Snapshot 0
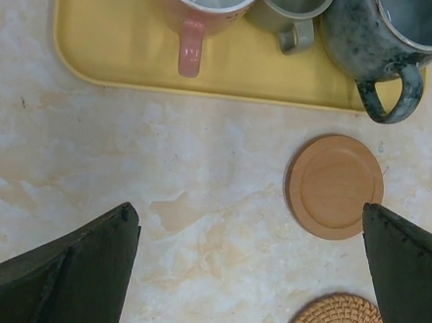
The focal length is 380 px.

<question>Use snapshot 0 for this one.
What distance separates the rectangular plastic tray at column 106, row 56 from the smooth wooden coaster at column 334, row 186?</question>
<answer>around 20.8 centimeters</answer>
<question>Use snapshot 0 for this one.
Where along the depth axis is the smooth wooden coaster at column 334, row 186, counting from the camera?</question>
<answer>around 32.0 centimeters</answer>
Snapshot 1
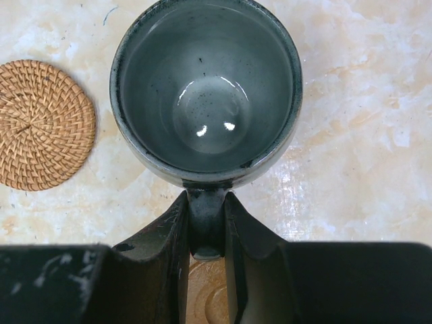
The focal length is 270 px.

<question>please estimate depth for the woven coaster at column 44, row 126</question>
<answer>around 19.9 centimeters</answer>
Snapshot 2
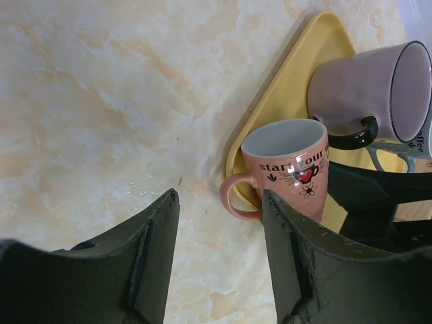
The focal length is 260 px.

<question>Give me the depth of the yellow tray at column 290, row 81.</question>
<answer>around 26.3 centimeters</answer>
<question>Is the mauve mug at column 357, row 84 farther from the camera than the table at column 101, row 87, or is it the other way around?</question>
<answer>the mauve mug</answer>
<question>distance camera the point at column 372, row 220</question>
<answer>around 24.5 centimeters</answer>
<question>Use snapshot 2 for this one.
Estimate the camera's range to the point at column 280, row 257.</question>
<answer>around 10.3 centimeters</answer>
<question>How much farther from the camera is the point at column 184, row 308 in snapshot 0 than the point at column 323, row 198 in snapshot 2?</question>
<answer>8.7 centimeters</answer>
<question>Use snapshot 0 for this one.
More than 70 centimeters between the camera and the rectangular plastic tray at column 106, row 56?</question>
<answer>no</answer>
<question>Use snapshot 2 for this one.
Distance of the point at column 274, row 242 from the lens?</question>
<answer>around 11.4 centimeters</answer>
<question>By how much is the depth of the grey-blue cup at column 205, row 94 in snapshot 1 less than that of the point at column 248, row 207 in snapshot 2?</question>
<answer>11.3 centimeters</answer>
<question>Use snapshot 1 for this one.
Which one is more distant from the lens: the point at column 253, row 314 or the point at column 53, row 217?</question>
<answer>the point at column 53, row 217</answer>
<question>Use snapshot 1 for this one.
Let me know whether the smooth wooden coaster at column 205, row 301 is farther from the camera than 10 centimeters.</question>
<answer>yes</answer>
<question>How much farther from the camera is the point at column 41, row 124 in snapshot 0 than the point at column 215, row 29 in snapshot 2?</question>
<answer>7.3 centimeters</answer>
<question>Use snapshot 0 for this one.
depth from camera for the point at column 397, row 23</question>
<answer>around 27.9 centimeters</answer>
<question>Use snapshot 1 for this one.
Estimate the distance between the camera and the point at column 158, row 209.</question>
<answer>around 20.2 centimeters</answer>
